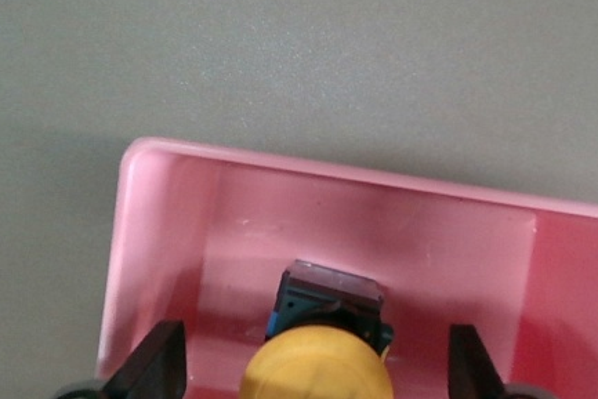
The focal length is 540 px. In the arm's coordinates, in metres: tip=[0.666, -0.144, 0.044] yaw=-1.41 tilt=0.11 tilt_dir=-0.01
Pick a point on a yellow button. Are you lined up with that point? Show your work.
Yellow button: pixel (316, 395)
Spot straight below the gripper: (321, 344)
Error right in the image ~ 0.000 m
Error up in the image ~ 0.001 m
Image right, in the arm's axes = (cos(yaw), sin(yaw)) = (cos(-1.41), sin(-1.41)) = (0.160, -0.987)
Image up, in the arm's axes = (-sin(yaw), cos(yaw)) = (0.987, 0.160)
Move = error right * image right + error up * image up = 0.000 * (0.160, -0.987) + 0.001 * (0.987, 0.160) = (0.001, 0.000) m
Goal = tip + move = (0.666, -0.144) + (0.001, 0.000) = (0.667, -0.144) m
Length of the move = sqrt(0.001**2 + 0.000**2) = 0.001 m
Lined up (within 0.02 m)? 0.001 < 0.02, so yes
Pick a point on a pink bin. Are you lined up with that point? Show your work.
Pink bin: pixel (381, 195)
Spot straight below the gripper: (321, 344)
Error right in the image ~ 0.023 m
Error up in the image ~ 0.042 m
Image right, in the arm's axes = (cos(yaw), sin(yaw)) = (cos(-1.41), sin(-1.41)) = (0.160, -0.987)
Image up, in the arm's axes = (-sin(yaw), cos(yaw)) = (0.987, 0.160)
Move = error right * image right + error up * image up = 0.023 * (0.160, -0.987) + 0.042 * (0.987, 0.160) = (0.045, -0.016) m
Goal = tip + move = (0.666, -0.144) + (0.045, -0.016) = (0.711, -0.160) m
Length of the move = sqrt(0.045**2 + (-0.016)**2) = 0.048 m
Lined up (within 0.02 m)? 0.048 >= 0.02, so no
